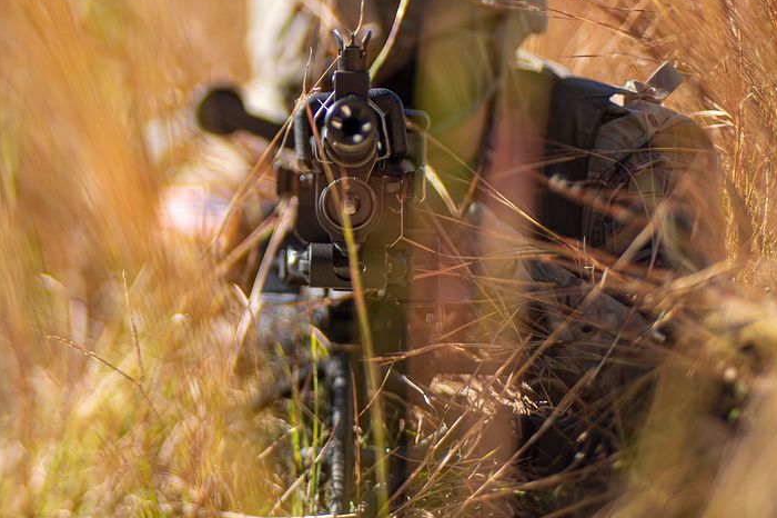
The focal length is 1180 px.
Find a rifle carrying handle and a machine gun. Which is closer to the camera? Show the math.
Rifle carrying handle: pixel (231, 116), depth ~ 99.7 cm
Machine gun: pixel (340, 173), depth ~ 81.6 cm
Depths: 81.6 < 99.7
Answer: machine gun
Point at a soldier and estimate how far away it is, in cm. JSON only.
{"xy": [493, 137], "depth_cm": 109.8}
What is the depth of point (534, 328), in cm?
89.5
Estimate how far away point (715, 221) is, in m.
0.88
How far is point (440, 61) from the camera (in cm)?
105.9
